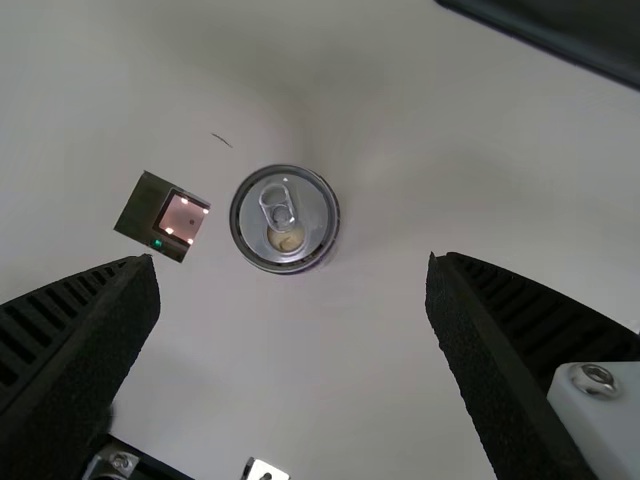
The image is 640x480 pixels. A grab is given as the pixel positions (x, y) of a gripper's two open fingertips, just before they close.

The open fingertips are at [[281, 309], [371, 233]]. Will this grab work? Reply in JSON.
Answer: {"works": false, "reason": "slips"}

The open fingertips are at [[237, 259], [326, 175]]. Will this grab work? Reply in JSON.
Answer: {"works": true}

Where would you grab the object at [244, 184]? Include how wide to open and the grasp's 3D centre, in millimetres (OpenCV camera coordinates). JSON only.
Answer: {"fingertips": [[237, 258], [332, 181]], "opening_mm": 89, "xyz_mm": [-26, -15, 288]}

